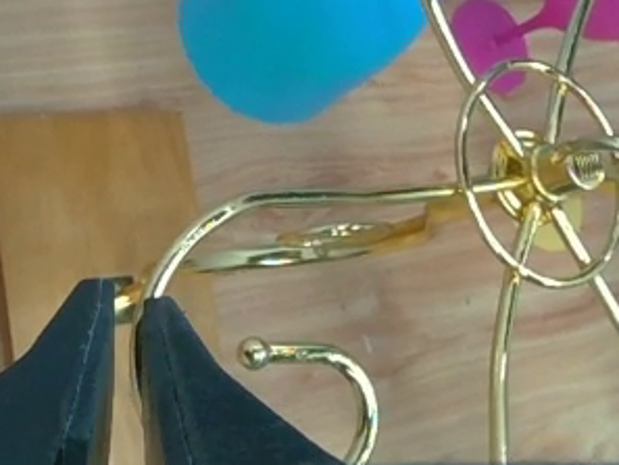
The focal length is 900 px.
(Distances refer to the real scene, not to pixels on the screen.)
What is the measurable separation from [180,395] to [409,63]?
0.585 metres

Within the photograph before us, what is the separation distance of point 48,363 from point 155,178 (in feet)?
1.343

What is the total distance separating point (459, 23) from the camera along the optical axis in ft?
2.276

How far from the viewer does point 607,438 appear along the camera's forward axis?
694 mm

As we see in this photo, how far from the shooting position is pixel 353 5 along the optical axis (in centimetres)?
32.9

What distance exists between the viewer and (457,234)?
25.76 inches

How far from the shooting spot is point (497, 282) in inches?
26.22

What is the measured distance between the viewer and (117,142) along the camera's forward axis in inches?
19.57

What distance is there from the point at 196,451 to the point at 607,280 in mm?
685

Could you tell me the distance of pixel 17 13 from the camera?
0.498 metres

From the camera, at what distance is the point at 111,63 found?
52.6 cm

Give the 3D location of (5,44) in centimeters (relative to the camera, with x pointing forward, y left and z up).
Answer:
(49.0, 17.4, 10.8)

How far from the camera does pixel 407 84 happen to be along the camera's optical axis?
0.655 meters

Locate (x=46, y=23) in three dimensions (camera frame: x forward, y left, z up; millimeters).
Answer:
(507, 154, 123)

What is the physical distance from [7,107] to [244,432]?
437 mm

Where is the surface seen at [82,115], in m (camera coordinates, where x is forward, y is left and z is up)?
(0.488, 0.127, 0.065)
